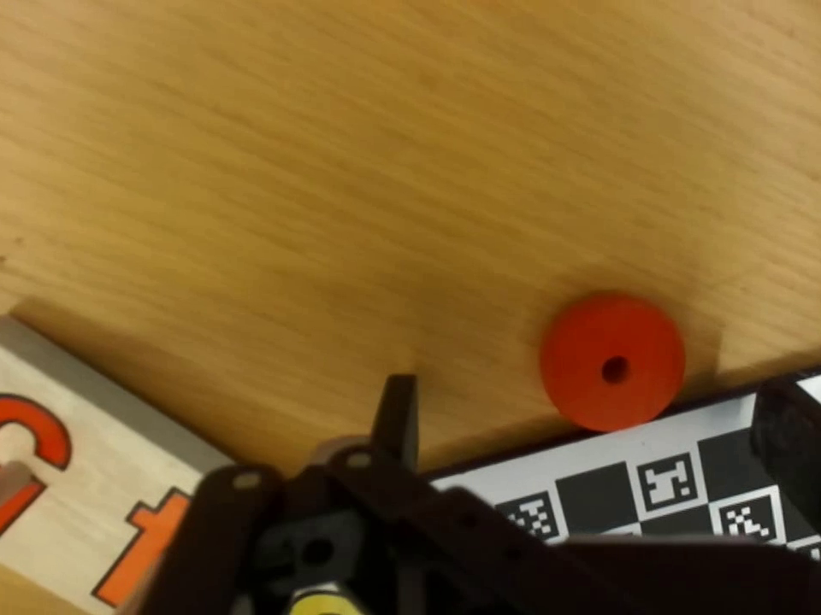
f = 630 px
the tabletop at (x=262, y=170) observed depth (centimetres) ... 14.5
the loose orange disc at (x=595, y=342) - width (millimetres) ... 37
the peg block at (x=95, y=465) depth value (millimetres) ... 149
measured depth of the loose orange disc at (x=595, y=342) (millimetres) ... 155
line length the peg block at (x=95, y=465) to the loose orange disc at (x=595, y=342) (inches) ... 4.9
